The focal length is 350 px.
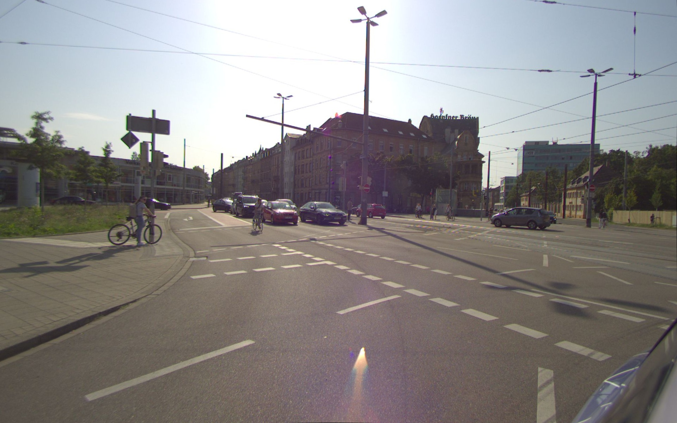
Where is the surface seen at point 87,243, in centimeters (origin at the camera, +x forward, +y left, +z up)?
(1112, 784, -108)

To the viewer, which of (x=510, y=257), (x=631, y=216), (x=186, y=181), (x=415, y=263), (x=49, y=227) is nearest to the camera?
(x=415, y=263)

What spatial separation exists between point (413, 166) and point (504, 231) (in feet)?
183

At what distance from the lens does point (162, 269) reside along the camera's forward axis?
7.77 metres

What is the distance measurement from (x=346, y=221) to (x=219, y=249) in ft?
50.1

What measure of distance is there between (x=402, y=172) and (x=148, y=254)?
6870 cm

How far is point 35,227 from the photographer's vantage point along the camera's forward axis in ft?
41.5

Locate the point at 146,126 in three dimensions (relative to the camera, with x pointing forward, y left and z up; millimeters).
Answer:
(12302, 6578, 2750)

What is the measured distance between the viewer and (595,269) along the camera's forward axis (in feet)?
29.0

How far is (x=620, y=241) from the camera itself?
56.9 ft

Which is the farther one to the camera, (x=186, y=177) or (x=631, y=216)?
(x=186, y=177)

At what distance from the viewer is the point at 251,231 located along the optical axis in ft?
57.6

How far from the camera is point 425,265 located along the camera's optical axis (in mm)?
8694

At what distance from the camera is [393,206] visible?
7409 centimetres

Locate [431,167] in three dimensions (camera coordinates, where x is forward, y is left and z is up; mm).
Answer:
(64899, -18159, 7167)

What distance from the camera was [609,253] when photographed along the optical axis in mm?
12323

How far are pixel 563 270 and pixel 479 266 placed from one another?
190cm

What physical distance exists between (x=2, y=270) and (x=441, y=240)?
13.3 metres

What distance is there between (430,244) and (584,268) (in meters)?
5.13

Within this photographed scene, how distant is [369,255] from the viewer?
33.4ft

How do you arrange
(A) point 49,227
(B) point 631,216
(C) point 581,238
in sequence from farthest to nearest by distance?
(B) point 631,216
(C) point 581,238
(A) point 49,227

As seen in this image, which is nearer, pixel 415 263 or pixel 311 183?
pixel 415 263

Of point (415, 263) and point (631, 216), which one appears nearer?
point (415, 263)
